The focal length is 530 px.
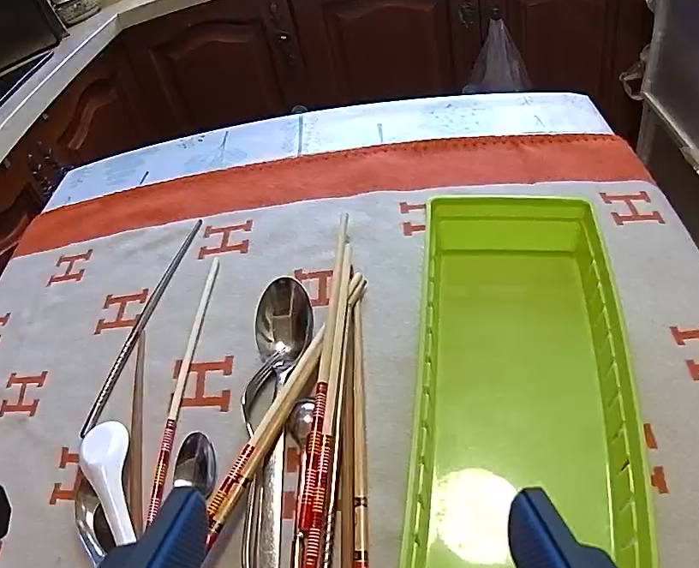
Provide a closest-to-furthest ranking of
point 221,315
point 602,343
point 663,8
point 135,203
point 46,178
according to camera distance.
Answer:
1. point 602,343
2. point 221,315
3. point 135,203
4. point 46,178
5. point 663,8

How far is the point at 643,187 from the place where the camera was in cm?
41.5

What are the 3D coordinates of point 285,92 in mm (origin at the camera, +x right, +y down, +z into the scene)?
(-136, -413, 1071)

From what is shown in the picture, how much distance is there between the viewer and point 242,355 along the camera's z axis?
1.177ft

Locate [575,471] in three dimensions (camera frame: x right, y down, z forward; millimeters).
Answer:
(126, 101, 258)

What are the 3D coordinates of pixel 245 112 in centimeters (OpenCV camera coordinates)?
(-22.7, -38.2, 110.0)

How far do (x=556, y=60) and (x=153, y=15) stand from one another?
83.5 centimetres

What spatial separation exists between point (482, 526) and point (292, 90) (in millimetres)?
999

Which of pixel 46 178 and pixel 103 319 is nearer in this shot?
pixel 103 319

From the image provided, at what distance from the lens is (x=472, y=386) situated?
0.308 metres

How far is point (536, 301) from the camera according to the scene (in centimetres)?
34.5

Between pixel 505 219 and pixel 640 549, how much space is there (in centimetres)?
24.2

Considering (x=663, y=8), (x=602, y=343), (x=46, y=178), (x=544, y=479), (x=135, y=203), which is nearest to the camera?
(x=544, y=479)

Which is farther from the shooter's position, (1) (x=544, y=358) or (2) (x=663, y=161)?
(2) (x=663, y=161)

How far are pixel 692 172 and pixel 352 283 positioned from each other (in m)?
0.823

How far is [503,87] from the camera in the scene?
3.273 feet

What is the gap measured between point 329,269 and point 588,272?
191 mm

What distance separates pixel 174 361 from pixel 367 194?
0.709 feet

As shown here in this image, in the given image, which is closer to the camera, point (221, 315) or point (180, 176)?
point (221, 315)

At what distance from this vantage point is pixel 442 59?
101.3 cm

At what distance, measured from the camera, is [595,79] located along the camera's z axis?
101.1 cm

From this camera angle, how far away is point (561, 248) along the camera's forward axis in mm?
370

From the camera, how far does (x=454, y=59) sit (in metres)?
1.013
